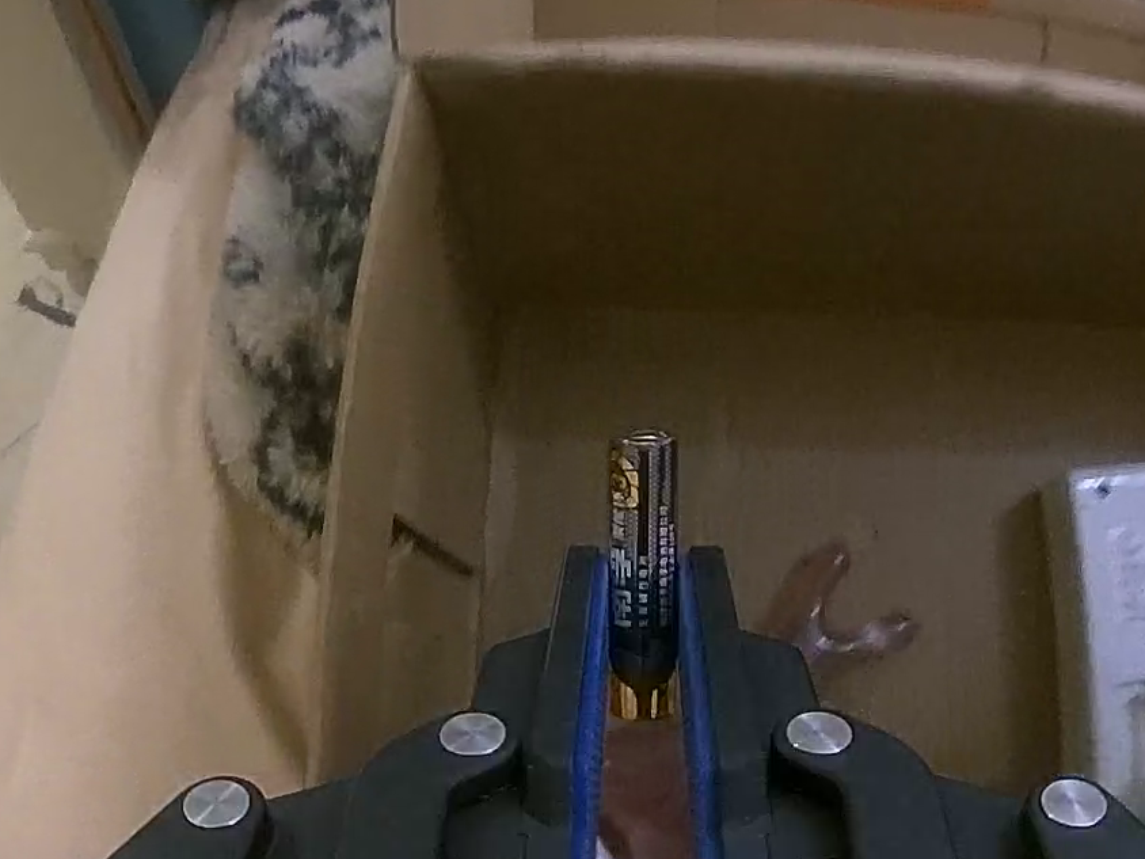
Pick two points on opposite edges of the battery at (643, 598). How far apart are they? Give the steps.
Physical size ≈ 4.2 cm
Edge pixels: (643, 430), (643, 719)
Size in pixels = 719 - 430 = 289 px
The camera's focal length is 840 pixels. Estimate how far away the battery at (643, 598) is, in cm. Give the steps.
Depth = focal length * physical size / size in pixels = 840 * 4.2 / 289 = 12.2 cm
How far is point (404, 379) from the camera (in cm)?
15.1
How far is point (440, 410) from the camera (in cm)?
17.7
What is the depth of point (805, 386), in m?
0.24
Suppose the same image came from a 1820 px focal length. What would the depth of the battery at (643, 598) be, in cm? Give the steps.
Depth = focal length * physical size / size in pixels = 1820 * 4.2 / 289 = 26.4 cm
